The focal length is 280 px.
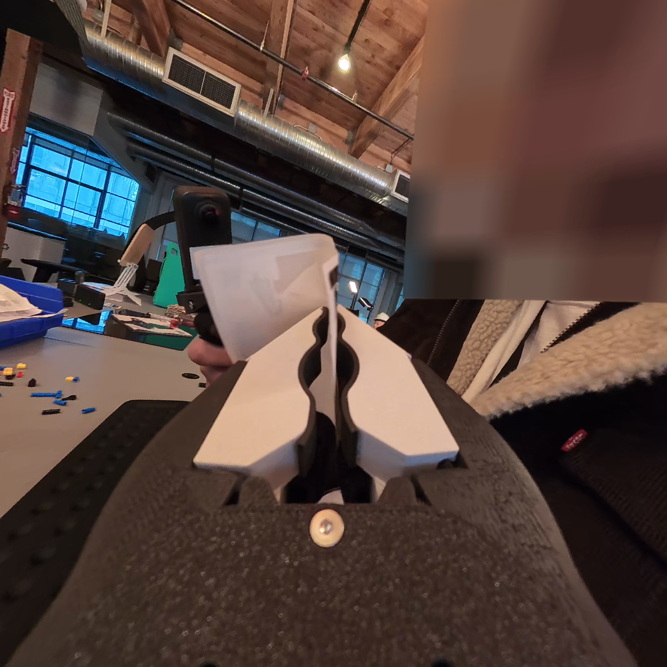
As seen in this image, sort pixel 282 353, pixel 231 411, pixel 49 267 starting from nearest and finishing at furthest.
1. pixel 231 411
2. pixel 282 353
3. pixel 49 267

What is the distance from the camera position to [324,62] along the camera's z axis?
2959 mm

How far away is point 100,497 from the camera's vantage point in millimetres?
228

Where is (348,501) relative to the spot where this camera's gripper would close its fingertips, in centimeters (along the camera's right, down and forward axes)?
(1.3, 16.6, 10.0)

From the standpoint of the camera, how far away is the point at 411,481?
0.062 meters

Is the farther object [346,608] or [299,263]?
[299,263]

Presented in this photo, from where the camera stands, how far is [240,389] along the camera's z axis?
84mm

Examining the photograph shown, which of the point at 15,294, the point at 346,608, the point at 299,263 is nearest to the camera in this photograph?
the point at 346,608

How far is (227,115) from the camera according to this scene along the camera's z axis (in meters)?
3.006

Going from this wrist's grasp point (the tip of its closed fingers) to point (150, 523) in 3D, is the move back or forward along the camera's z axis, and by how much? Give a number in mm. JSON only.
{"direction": "back", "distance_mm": 99}

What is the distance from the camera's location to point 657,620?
10.2cm

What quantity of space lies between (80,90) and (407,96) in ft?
15.469

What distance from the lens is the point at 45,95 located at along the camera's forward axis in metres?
3.912

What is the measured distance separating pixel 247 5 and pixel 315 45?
66.8 centimetres

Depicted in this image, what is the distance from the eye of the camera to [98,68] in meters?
2.799

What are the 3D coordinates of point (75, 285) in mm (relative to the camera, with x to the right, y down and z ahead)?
(-936, -176, 1017)

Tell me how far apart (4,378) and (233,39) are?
4168 millimetres

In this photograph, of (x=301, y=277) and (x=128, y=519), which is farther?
(x=301, y=277)

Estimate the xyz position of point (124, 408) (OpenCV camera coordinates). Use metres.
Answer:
(-0.281, 0.101, 0.377)

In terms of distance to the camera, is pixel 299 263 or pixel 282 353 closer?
pixel 282 353

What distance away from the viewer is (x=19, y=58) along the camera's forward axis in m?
2.889

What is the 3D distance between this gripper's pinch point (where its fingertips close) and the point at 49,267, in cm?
180.4

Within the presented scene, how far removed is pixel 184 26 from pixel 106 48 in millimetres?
906

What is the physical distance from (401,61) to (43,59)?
4.848m

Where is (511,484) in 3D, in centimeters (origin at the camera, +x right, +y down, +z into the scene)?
(3.8, 3.3, 6.0)

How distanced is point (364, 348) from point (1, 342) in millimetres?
677

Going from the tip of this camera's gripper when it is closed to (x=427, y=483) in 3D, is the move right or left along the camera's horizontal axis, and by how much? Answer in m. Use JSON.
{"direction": "right", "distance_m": 0.020}
